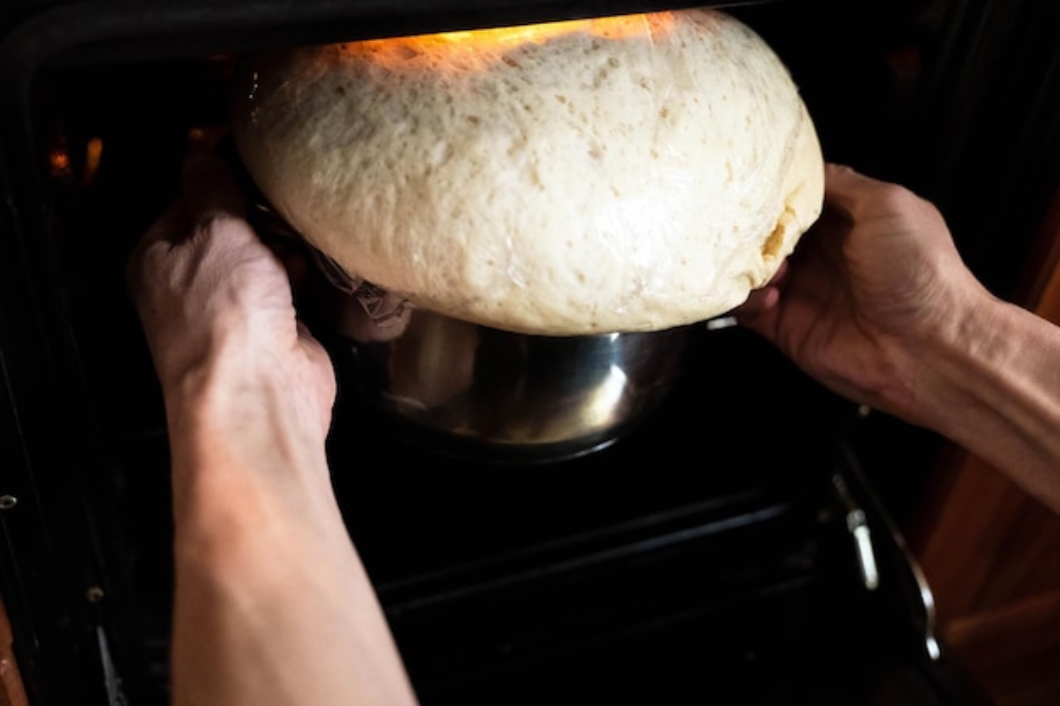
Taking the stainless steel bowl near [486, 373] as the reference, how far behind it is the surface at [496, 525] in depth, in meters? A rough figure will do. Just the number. 0.16
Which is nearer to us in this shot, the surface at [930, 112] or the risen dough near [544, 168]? risen dough near [544, 168]
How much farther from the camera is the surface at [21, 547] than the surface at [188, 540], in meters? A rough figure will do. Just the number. 0.10
